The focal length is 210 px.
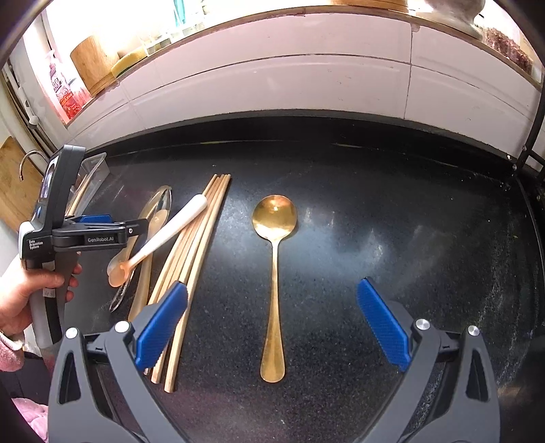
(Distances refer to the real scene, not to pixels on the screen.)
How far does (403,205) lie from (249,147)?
207 millimetres

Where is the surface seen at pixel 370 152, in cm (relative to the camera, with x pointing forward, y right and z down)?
(22.5, 11.8, -8.6)

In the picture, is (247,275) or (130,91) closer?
(247,275)

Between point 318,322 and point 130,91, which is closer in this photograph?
point 318,322

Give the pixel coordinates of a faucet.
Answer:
[21, 164]

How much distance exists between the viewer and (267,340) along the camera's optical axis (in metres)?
0.14

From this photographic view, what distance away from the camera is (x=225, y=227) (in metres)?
0.21

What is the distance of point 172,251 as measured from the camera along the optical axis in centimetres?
19.5

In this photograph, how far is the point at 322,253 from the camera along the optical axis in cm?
17.1

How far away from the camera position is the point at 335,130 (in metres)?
0.23

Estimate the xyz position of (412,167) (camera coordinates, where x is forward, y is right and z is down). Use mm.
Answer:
(201, 164, -66)

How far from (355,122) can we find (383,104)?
44 millimetres

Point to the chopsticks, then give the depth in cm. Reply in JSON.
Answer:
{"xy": [201, 238], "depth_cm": 19.8}

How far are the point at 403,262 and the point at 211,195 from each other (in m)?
0.21

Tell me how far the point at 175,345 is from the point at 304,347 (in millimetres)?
107

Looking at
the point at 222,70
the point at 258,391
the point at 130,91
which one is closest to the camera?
the point at 258,391

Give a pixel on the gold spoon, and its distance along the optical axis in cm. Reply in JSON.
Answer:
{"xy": [274, 272], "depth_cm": 16.9}

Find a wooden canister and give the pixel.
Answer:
(93, 64)

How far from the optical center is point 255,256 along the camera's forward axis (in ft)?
0.60

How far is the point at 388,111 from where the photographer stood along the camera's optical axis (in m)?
0.20

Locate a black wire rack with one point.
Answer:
[528,139]

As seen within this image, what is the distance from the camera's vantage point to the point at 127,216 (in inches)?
10.05

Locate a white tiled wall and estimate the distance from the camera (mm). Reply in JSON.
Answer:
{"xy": [272, 85], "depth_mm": 216}
